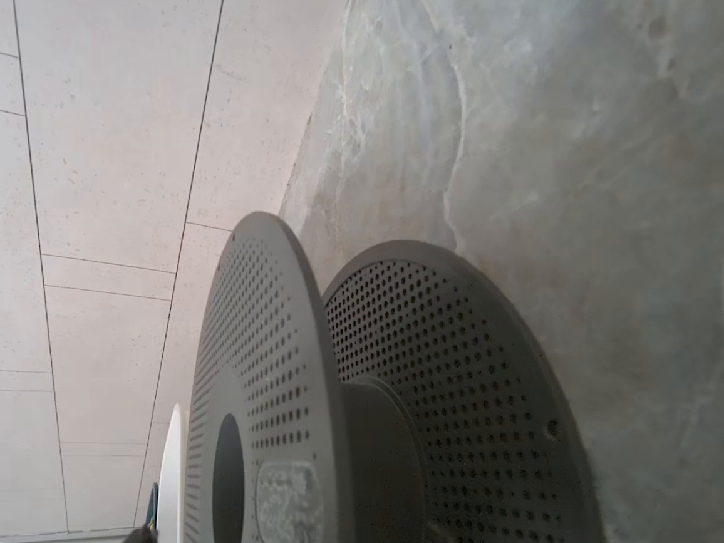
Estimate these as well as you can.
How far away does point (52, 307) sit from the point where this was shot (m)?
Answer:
0.378m
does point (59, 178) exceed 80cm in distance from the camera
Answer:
No
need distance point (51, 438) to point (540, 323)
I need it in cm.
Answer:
64.1cm
